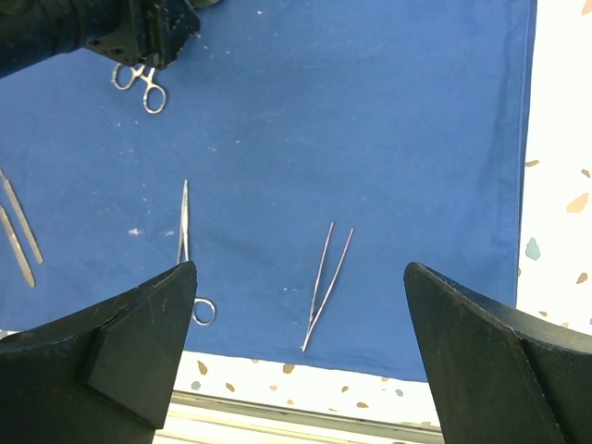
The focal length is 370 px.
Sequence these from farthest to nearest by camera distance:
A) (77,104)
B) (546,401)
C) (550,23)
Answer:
(77,104) > (550,23) > (546,401)

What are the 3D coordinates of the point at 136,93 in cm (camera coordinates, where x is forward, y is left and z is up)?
(37.3, 17.3, 13.8)

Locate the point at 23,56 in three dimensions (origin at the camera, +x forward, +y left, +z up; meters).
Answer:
(0.203, 0.158, 0.097)

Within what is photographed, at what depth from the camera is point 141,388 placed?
0.329 feet

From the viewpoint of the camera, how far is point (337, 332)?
37.1 cm

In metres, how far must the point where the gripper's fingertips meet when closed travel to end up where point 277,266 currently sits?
0.226

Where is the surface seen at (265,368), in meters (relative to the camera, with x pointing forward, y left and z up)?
(0.401, 0.042, -0.156)

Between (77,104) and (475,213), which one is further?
(77,104)

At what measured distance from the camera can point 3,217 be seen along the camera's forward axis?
0.430 m

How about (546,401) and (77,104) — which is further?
(77,104)

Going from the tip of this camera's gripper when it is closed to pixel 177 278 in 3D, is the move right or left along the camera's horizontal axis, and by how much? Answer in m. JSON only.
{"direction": "left", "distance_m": 0.043}

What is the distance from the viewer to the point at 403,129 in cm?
32.9

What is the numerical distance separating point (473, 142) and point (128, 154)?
13.46 inches

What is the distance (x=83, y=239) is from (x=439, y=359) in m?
0.421

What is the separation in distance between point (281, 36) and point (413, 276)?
28.6 cm

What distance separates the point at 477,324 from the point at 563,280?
311 millimetres

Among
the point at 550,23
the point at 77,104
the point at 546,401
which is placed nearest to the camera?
the point at 546,401

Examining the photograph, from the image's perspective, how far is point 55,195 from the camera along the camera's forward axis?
1.344ft

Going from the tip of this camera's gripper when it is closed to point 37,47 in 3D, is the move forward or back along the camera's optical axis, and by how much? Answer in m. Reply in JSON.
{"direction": "forward", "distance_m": 0.059}

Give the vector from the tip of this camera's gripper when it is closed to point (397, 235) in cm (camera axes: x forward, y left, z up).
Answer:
(19.5, -9.0, 1.1)

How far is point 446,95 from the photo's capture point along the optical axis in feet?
1.043

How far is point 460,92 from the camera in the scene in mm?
315

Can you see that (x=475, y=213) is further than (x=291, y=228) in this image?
No

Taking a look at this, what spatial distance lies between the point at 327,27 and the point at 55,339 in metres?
0.337

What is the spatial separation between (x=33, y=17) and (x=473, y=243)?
0.355 m

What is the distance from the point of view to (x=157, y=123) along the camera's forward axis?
373mm

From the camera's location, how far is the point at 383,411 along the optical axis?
1.252 ft
